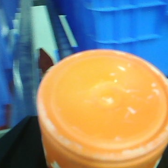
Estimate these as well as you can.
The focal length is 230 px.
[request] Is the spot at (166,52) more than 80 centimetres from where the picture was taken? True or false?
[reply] False
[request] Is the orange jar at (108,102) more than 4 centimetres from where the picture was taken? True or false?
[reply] True
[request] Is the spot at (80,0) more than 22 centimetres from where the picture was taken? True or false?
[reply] True
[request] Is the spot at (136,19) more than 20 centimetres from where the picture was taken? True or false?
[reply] True
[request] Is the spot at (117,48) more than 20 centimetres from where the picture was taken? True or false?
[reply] True
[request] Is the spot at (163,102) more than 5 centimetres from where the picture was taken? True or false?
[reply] True
